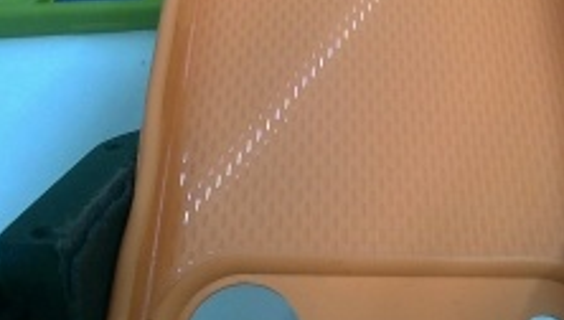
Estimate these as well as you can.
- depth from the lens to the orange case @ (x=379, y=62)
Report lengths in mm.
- 89 millimetres
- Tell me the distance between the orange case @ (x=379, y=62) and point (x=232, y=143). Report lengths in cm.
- 2.8 centimetres
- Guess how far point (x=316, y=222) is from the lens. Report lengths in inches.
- 3.1 inches
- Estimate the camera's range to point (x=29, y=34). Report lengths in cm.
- 19.7 centimetres
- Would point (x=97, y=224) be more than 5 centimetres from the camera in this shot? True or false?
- true
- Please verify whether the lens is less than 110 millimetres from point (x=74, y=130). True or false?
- false
